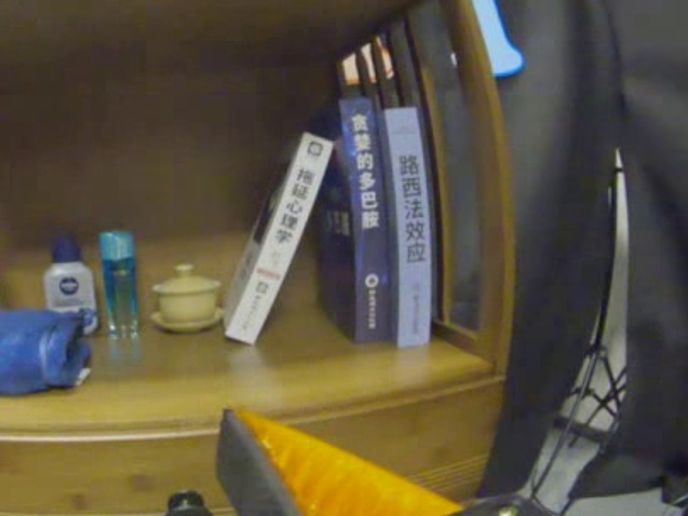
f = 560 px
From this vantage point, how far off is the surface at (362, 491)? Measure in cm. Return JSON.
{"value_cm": 11.3}
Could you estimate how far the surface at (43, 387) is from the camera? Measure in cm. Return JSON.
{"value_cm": 40.9}
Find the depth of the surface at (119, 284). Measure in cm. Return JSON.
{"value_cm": 61.1}
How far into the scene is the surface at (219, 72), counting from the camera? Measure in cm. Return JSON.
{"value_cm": 69.4}
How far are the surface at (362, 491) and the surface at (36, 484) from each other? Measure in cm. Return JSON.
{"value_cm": 36.2}
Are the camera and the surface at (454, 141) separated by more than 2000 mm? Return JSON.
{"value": false}
